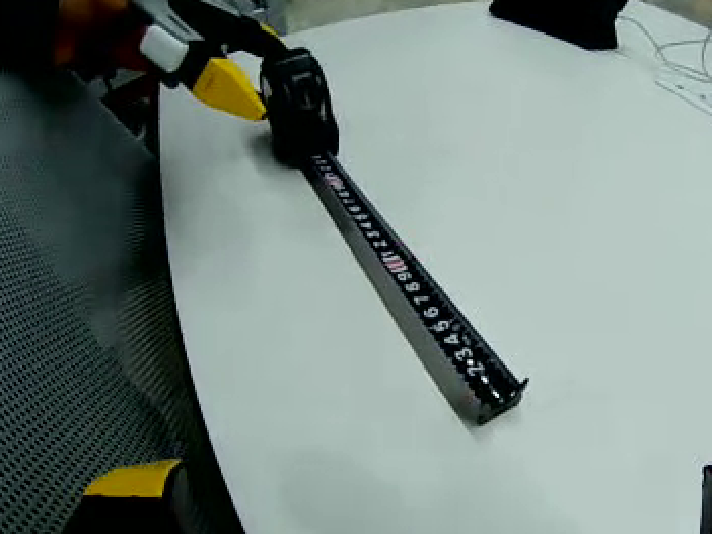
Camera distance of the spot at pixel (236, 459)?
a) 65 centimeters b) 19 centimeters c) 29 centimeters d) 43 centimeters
b
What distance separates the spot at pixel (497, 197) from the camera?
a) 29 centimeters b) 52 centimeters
a
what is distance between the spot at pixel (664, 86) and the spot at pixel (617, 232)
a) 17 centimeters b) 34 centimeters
b
